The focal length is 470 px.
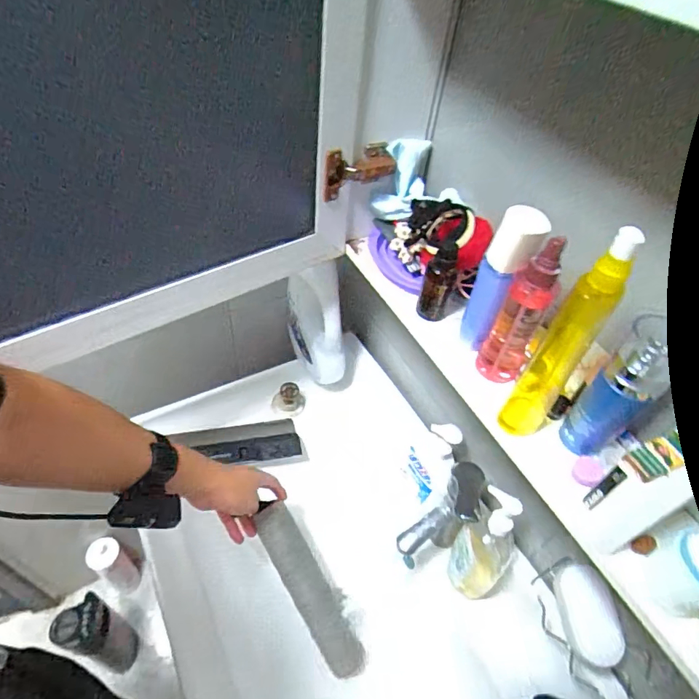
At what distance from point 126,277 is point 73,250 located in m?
0.063

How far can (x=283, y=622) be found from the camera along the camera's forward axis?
2.373 feet

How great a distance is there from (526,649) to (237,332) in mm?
649

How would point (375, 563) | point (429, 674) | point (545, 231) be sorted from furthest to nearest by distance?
point (375, 563) > point (429, 674) > point (545, 231)

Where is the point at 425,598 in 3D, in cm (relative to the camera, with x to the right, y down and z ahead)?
(12.0, 39.2, 74.3)

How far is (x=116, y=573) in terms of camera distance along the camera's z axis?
50.74 inches

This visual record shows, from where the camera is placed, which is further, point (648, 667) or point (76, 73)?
point (648, 667)

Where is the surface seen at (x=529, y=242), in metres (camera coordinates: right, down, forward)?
(0.156, -0.092, 0.408)

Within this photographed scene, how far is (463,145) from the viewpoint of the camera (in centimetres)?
55.7

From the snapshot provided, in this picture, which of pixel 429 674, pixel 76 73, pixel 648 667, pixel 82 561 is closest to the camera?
pixel 76 73

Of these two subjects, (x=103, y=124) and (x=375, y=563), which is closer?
(x=103, y=124)

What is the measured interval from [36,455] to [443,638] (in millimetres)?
601

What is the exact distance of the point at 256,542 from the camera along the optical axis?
77.9 cm

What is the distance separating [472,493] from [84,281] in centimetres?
52.0

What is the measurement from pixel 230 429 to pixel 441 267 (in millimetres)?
509

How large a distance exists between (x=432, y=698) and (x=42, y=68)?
0.796 m

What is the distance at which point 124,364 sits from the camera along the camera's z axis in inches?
30.43

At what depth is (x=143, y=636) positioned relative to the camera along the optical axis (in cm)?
126.8

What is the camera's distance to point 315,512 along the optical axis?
0.862 metres

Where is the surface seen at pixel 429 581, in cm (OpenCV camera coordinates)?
(12.9, 37.1, 75.6)

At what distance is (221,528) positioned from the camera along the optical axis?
30.28 inches

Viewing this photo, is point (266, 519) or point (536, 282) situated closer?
point (536, 282)

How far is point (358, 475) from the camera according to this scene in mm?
880
